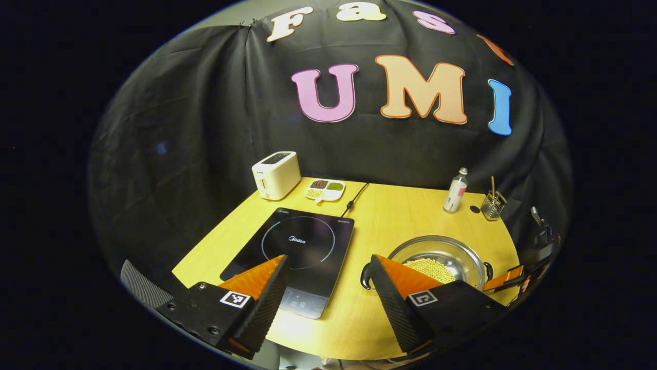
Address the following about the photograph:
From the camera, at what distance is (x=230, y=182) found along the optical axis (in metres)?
0.768

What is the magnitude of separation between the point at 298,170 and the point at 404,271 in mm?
698

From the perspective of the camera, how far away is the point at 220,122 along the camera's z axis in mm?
615

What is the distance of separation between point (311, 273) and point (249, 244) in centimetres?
19.8

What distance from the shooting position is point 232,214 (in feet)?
1.929

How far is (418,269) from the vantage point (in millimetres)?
305

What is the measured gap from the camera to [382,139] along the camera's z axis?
0.590 metres

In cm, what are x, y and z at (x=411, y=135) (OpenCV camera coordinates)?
(31.5, -23.1, 54.3)

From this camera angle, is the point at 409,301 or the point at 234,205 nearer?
the point at 409,301

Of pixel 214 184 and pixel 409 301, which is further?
pixel 214 184

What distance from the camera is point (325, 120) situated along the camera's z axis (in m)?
0.625

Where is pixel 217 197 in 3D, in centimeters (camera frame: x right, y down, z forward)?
(-56.7, 5.0, 69.8)

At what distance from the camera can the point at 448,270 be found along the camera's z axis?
27.8 cm

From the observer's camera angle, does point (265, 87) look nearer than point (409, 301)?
No

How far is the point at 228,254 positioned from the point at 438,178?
0.865 meters

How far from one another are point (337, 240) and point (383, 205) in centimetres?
27.0

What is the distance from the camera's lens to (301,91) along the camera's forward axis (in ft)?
1.901
